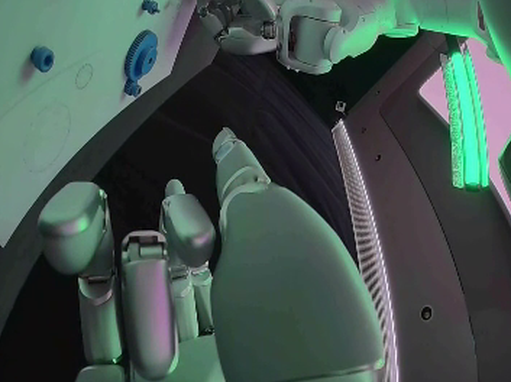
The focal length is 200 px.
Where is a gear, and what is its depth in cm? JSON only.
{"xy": [141, 52], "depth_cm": 20.4}
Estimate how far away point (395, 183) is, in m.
1.45
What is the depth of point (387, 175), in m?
1.57
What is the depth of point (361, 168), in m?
1.97
